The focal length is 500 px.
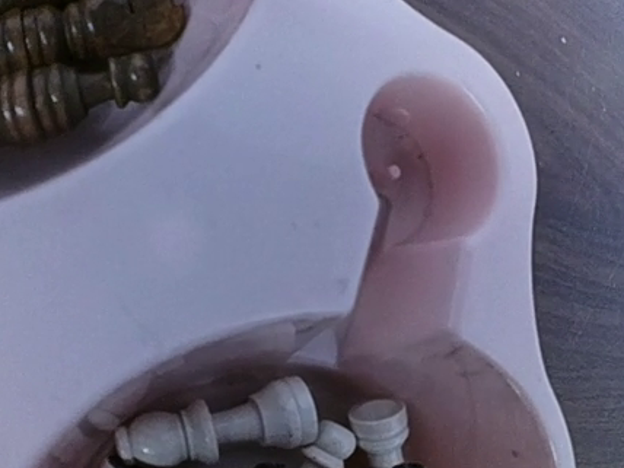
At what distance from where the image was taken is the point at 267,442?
99 mm

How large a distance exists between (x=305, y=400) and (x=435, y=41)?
8.0cm

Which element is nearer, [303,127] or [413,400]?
[303,127]

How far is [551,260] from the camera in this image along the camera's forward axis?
177mm

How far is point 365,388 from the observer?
0.113 metres

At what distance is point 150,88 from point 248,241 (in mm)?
48

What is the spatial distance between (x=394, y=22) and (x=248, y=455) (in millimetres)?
102

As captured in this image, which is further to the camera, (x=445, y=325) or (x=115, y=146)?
(x=445, y=325)

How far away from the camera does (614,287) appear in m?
0.195

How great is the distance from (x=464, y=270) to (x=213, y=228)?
48mm

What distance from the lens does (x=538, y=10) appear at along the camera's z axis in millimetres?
199

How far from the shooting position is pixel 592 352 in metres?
0.183

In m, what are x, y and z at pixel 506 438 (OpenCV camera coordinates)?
(0.044, 0.047, 0.101)

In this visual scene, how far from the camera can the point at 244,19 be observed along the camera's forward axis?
7.7 cm

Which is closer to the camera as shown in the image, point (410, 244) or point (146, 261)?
point (146, 261)

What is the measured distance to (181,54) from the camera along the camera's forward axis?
0.108 m

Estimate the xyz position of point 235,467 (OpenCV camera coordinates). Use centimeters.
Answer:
(-1.9, 5.7, 11.1)

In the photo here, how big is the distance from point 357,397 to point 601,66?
21.5 cm

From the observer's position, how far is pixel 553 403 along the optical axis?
3.86 inches

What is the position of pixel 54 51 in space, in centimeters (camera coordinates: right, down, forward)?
(-5.7, -3.9, 9.3)

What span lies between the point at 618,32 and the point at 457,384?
254 mm
